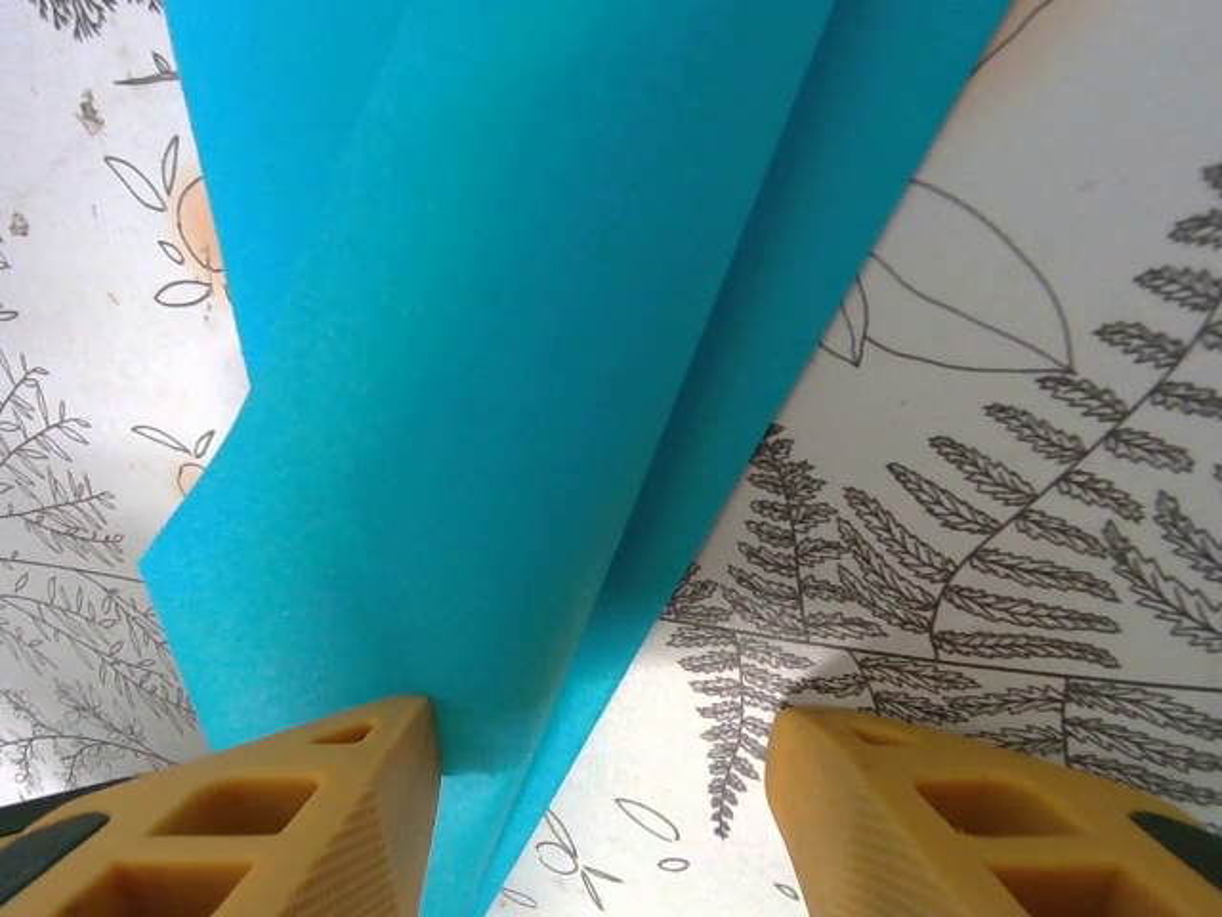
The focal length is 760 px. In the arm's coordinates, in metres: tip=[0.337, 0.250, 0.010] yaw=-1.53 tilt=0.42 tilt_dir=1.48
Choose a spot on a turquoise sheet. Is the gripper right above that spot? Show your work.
Turquoise sheet: pixel (545, 258)
Spot straight below the gripper: (632, 706)
Offset right in the image ≈ -0.005 m
Offset up in the image ≈ 0.057 m
Image right, in the arm's axes = (cos(yaw), sin(yaw)) = (cos(-1.53), sin(-1.53)) = (0.041, -0.999)
Image up, in the arm's axes = (-sin(yaw), cos(yaw)) = (0.999, 0.041)
Move = offset right × image right + offset up × image up = -0.005 × (0.041, -0.999) + 0.057 × (0.999, 0.041) = (0.057, 0.007) m
Target = tip + move = (0.337, 0.250) + (0.057, 0.007) = (0.394, 0.257) m
Distance to move = √(0.057² + 0.007²) = 0.057 m
Lined up (within 0.02 m)? 0.057 ≥ 0.02, so no
